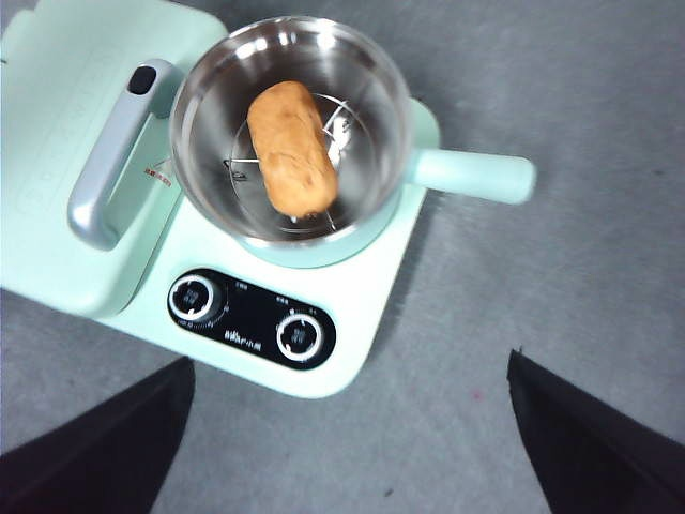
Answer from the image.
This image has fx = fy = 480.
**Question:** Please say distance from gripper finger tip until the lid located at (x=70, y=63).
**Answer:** 380 mm

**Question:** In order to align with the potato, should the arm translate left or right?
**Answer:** Left

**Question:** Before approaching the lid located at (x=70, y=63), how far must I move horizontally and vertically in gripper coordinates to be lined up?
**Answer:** Left 219 mm, up 75 mm

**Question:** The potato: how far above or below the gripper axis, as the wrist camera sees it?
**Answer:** Up 41 mm

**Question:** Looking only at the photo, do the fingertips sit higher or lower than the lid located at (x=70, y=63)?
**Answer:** Lower

